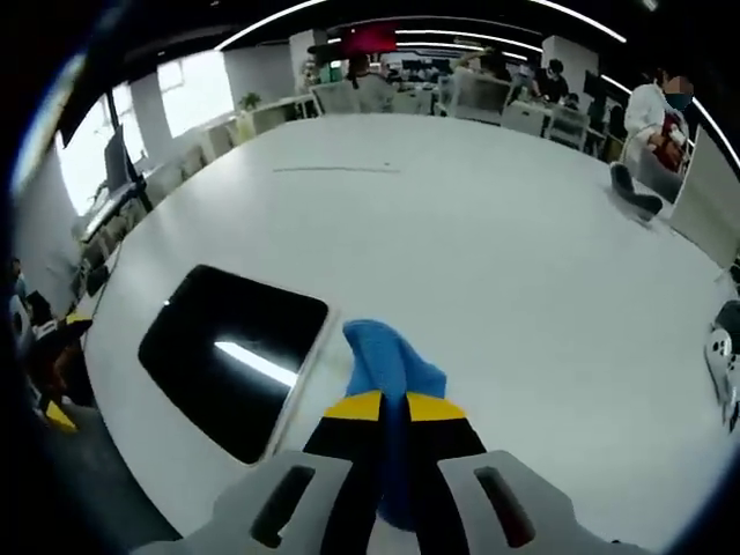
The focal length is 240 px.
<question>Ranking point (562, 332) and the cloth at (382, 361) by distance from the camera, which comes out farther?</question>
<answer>point (562, 332)</answer>
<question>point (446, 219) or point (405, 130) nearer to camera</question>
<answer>point (446, 219)</answer>
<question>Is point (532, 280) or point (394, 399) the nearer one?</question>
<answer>point (394, 399)</answer>
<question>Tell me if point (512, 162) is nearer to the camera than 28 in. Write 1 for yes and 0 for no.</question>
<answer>1</answer>
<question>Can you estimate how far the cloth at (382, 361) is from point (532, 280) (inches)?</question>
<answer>~7.7 in</answer>
